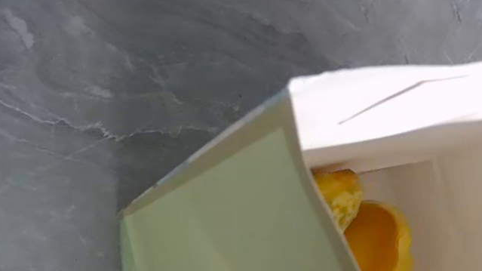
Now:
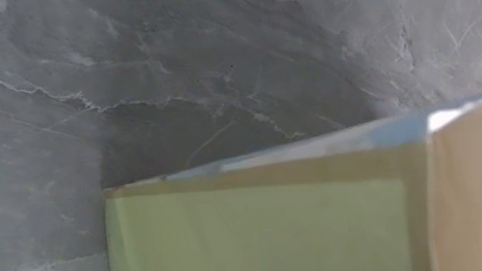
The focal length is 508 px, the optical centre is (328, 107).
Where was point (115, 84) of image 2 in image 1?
[132, 114]
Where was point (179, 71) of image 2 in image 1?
[191, 101]
